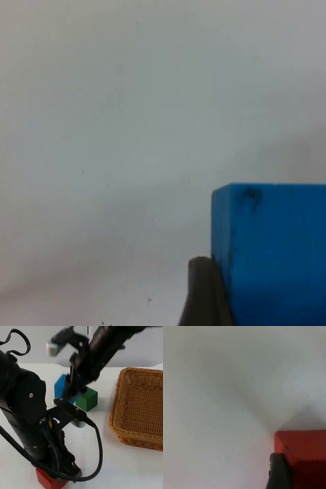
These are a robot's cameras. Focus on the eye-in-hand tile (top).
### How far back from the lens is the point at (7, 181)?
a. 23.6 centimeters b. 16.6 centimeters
a. 23.6 centimeters

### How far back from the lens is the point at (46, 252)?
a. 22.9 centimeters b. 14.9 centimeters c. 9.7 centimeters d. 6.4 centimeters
a. 22.9 centimeters

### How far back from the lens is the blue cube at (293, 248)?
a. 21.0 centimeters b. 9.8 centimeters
b. 9.8 centimeters

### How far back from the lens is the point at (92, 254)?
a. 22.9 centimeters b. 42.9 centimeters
a. 22.9 centimeters

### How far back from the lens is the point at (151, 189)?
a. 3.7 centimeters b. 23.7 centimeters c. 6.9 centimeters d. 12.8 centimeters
b. 23.7 centimeters

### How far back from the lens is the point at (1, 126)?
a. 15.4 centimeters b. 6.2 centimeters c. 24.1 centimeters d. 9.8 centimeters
c. 24.1 centimeters

